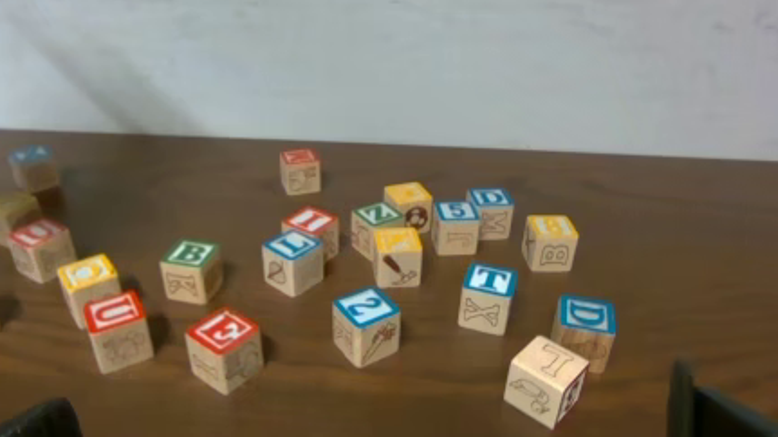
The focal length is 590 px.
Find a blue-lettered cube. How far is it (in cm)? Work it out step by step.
Pixel: (367, 316)
Edge pixels: (354, 292), (379, 358)
Size in the image = √((379 - 354)² + (358 - 292)²) = 71 px
Physical size ≈ 4.1 cm
Depth = focal length × physical size / size in the image = 590 × 4.1 / 71 = 34.1 cm
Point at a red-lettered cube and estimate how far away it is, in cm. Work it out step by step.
Pixel: (222, 338)
Edge pixels: (193, 372), (257, 327)
Size in the image = √((257 - 193)² + (372 - 327)²) = 78 px
Physical size ≈ 4.4 cm
Depth = focal length × physical size / size in the image = 590 × 4.4 / 78 = 33.3 cm
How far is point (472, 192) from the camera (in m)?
0.47
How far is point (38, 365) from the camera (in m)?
0.34
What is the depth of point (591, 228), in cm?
48.1
